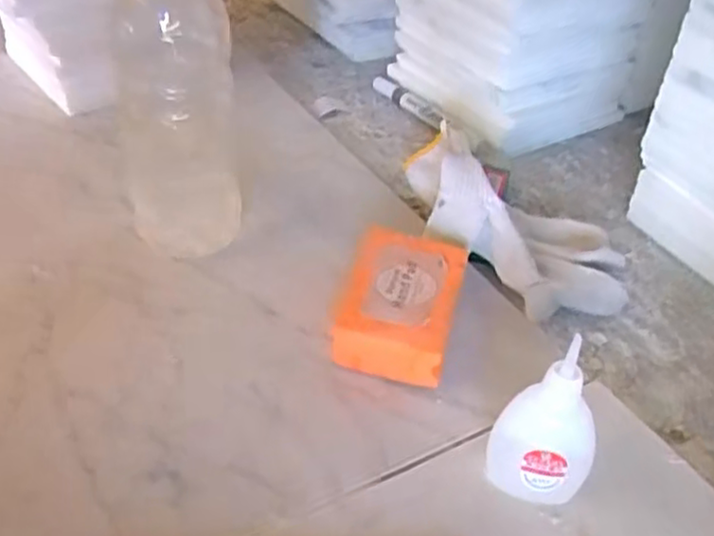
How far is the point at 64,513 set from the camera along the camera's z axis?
316 millimetres

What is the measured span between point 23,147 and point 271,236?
0.24m

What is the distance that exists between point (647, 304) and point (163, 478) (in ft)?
1.03

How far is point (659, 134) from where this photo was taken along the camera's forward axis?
49.7 cm

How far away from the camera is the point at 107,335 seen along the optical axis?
40.4 cm

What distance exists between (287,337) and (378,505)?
116 mm

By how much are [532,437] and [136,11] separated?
11.42 inches

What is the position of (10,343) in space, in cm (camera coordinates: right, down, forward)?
(-18.7, 4.1, 39.1)

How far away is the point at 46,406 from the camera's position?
0.35 metres

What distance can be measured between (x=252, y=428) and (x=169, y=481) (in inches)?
1.82

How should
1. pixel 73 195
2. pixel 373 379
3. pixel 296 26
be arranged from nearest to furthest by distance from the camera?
pixel 373 379
pixel 73 195
pixel 296 26

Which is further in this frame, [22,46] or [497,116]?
[22,46]

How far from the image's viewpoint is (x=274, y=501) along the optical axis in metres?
0.33

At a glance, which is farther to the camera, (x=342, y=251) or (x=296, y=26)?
(x=296, y=26)

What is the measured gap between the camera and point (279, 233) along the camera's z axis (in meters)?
0.47

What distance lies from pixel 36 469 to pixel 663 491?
0.29 m

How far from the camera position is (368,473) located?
0.34 m

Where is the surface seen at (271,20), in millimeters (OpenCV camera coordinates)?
(-95, -275, 804)

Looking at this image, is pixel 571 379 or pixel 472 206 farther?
pixel 472 206

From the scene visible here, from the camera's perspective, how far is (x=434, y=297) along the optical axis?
39.8 cm

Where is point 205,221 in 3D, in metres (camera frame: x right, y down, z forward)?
(-0.096, -0.030, 0.458)

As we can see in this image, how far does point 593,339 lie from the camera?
1.416 ft

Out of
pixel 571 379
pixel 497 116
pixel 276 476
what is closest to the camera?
pixel 571 379
